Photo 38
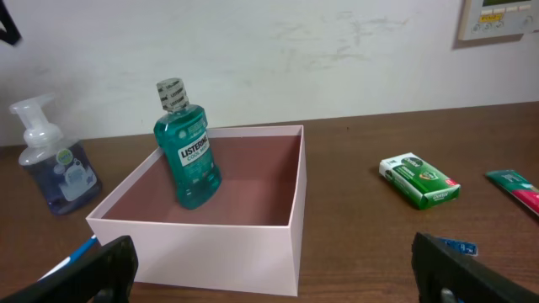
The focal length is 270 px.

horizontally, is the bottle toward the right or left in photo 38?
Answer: Left.
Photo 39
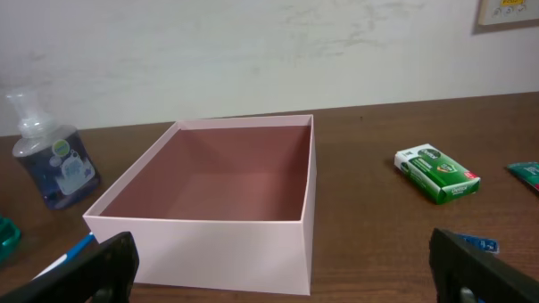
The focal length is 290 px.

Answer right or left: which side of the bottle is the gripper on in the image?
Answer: Right.
